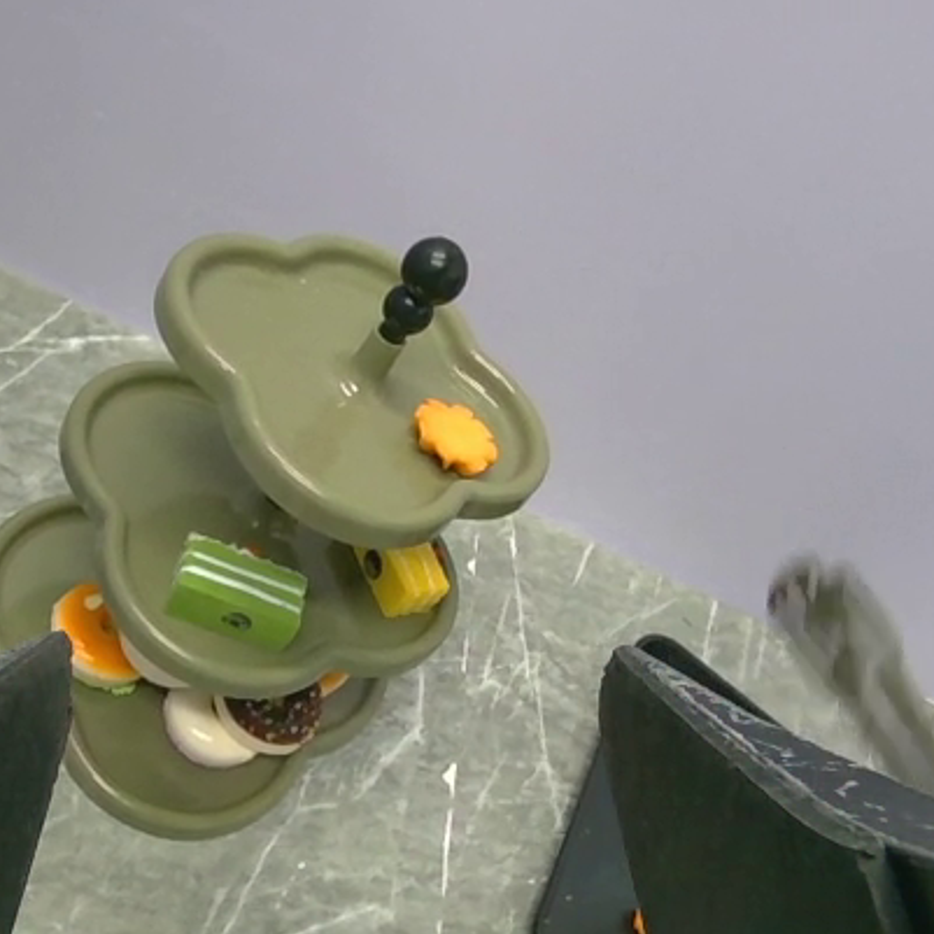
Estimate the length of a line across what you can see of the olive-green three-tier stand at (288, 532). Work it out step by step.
True span ≈ 24.2 cm
Opposite edges: (82, 389), (441, 639)
Span in the image = √((441 − 82)² + (639 − 389)²) = 437 px
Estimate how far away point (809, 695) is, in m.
0.891
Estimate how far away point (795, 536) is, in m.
0.834
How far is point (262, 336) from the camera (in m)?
0.422
